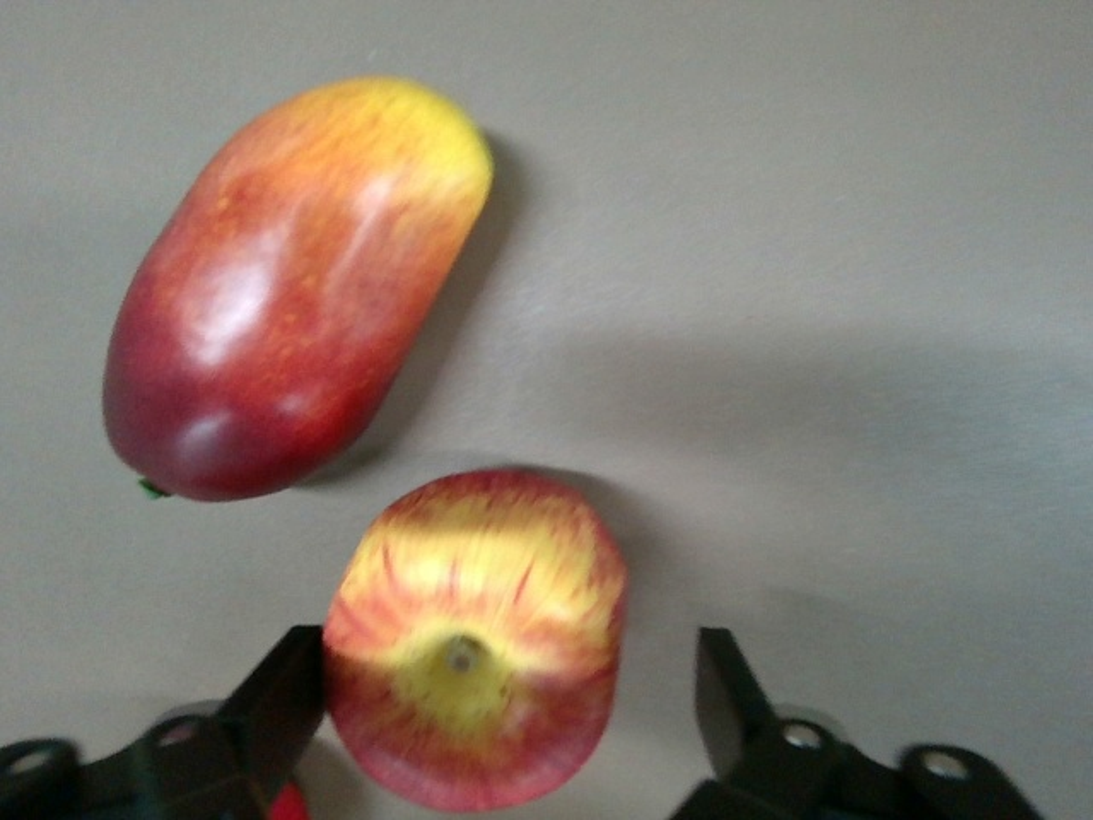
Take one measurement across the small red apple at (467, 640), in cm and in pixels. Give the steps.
Real span: about 6.3 cm
Opposite edges: (323, 640), (622, 640)
Apparent span = 622 - 323 = 299 px
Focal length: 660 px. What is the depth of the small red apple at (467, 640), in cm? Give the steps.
Depth = focal length * real span / apparent span = 660 * 6.3 / 299 = 13.9 cm
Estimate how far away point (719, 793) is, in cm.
8.6
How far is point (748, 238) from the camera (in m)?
0.177
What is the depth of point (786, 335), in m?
0.177
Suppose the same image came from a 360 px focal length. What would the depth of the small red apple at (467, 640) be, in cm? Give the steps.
Depth = focal length * real span / apparent span = 360 * 6.3 / 299 = 7.6 cm
